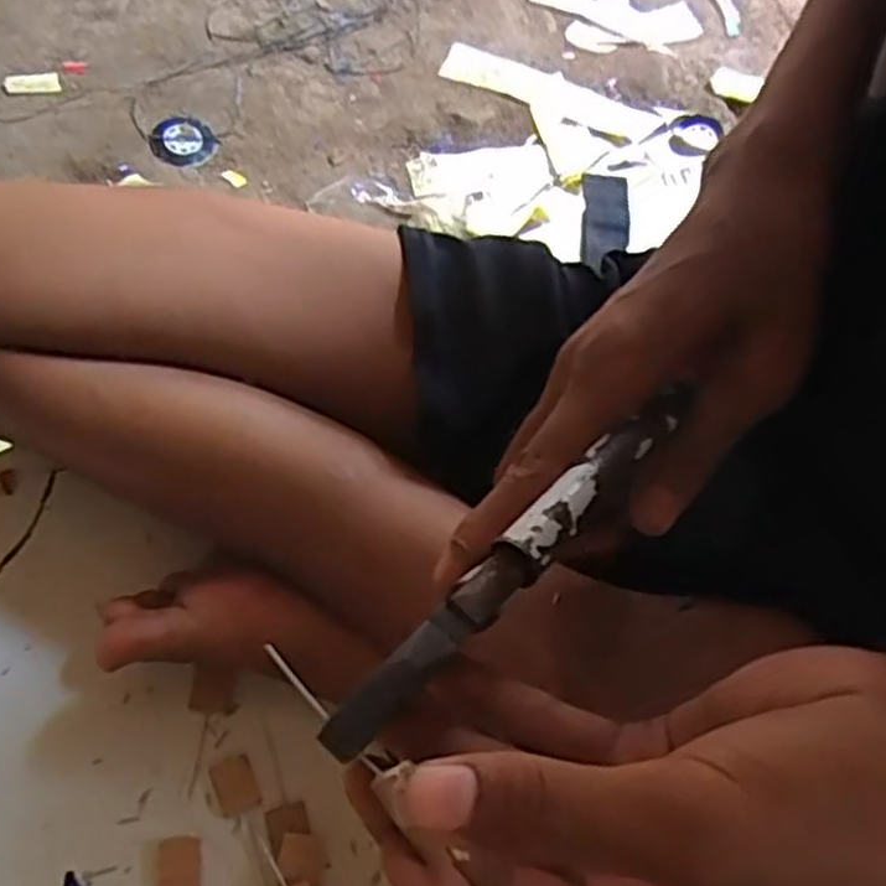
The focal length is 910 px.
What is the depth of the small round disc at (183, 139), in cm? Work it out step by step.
Edge pixels: (149, 142), (218, 142)
True size ~ 5.8 cm
Apparent size = 218 - 149 = 69 px
Depth = focal length * true size / apparent size = 910 * 5.8 / 69 = 76.5 cm
